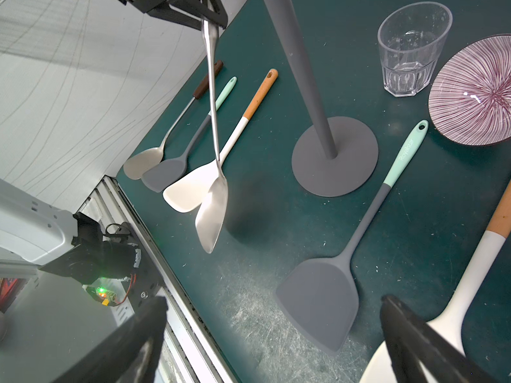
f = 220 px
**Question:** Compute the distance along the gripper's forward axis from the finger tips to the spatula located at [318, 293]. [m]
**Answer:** 0.135 m.

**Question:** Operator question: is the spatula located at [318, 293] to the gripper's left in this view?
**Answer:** No.

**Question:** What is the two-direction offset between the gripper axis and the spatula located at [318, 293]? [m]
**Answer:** 0.060 m right / 0.160 m down.

